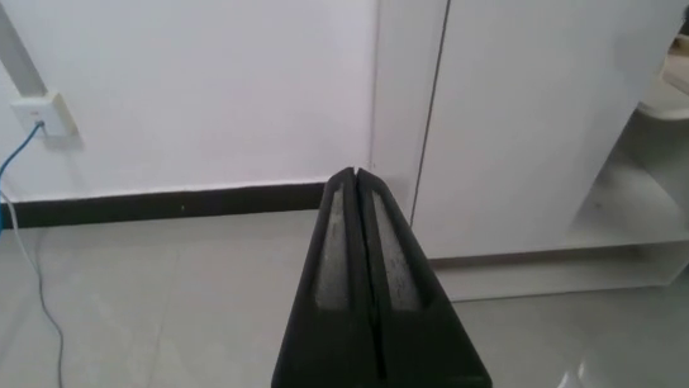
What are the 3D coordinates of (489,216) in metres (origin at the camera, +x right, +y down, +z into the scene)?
(0.217, 0.034, 0.635)

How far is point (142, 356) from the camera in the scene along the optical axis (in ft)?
2.257

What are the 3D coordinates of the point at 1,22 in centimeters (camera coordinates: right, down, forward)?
(-53.0, -26.6, 60.4)

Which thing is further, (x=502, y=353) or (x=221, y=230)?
(x=221, y=230)

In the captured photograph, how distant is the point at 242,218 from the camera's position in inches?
35.59

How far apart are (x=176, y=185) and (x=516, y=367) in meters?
0.730

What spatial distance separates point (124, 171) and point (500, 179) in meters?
0.697

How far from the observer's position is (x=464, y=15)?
0.425 metres

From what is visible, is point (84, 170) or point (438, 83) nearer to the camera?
point (438, 83)

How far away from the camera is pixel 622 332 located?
2.543 ft

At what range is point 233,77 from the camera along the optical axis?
0.720 meters

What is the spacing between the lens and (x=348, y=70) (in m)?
0.737

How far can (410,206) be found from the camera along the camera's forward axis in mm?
594

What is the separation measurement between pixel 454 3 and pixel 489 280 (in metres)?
0.544

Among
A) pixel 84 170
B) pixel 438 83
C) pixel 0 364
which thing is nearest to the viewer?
pixel 438 83

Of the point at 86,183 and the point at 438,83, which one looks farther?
the point at 86,183

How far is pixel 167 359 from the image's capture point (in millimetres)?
687

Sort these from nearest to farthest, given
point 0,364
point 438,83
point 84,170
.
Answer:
point 438,83, point 0,364, point 84,170

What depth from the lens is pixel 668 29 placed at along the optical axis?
47.2 cm

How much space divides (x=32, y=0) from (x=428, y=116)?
62.0 cm

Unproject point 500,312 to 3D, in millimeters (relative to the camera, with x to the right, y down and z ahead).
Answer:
(294, 224, 791)

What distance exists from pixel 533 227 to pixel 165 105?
665 millimetres

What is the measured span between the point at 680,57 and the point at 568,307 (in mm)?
470
